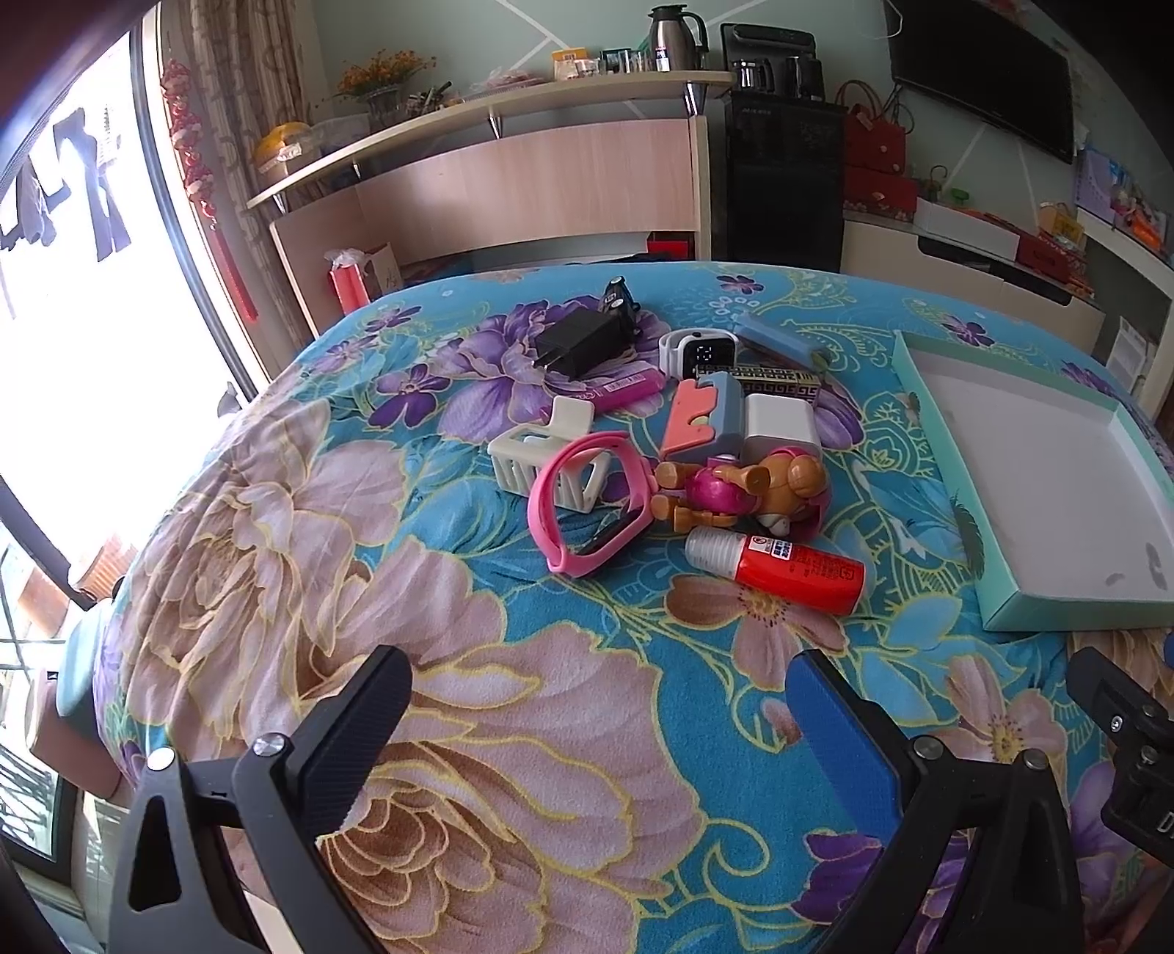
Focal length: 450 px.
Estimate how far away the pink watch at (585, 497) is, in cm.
18.4
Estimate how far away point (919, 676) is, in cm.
13.7
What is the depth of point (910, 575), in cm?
16.8
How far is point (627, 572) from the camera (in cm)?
19.0
